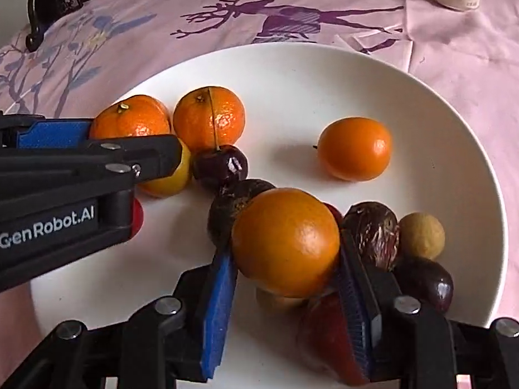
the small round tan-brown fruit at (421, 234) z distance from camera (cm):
14
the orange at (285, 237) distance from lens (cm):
10
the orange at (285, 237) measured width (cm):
4
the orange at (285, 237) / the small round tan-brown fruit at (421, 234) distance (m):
0.07
